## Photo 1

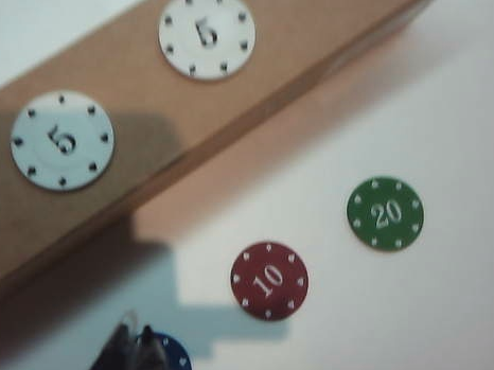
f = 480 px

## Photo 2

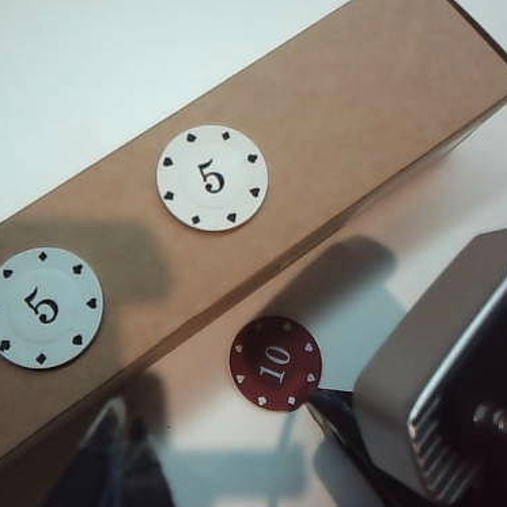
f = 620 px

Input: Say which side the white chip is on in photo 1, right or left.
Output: Left
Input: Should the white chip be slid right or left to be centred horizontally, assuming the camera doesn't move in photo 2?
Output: Right
